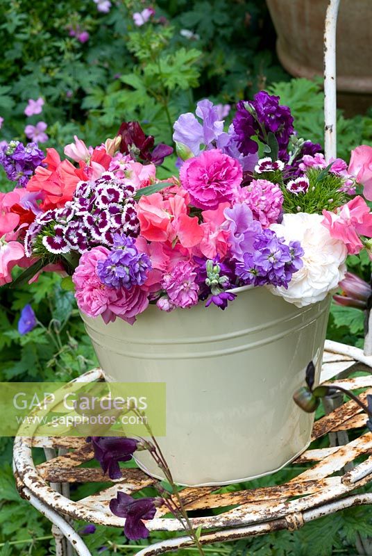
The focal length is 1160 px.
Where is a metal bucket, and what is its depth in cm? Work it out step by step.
Position in the image: (221, 381)
Opposite edges: (96, 352), (311, 415)
Span in the image = √((311 − 96)² + (415 − 352)²) = 224 px
Actual span ≈ 23.4 cm
Depth = focal length × actual span ÷ span in the image = 1160 × 23.4 ÷ 224 = 121.2 cm
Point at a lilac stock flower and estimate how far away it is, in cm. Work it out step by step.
Position in the image: (262, 122)
Opposite edges: (233, 120), (292, 124)
Span in the image = √((292 − 233)² + (124 − 120)²) = 59 px
Actual span ≈ 6.2 cm
Depth = focal length × actual span ÷ span in the image = 1160 × 6.2 ÷ 59 = 121.9 cm
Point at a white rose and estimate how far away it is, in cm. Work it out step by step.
Position in the image: (313, 259)
Opposite edges: (307, 213), (314, 302)
Span in the image = √((314 − 307)² + (302 − 213)²) = 89 px
Actual span ≈ 8.9 cm
Depth = focal length × actual span ÷ span in the image = 1160 × 8.9 ÷ 89 = 116.0 cm
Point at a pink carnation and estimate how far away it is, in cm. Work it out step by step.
Position in the image: (211, 178)
Opposite edges: (184, 187), (241, 167)
Span in the image = √((241 − 184)² + (187 − 167)²) = 60 px
Actual span ≈ 6.0 cm
Depth = focal length × actual span ÷ span in the image = 1160 × 6.0 ÷ 60 = 116.0 cm
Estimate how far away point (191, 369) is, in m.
1.197
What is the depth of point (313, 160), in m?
1.242
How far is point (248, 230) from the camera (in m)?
1.140
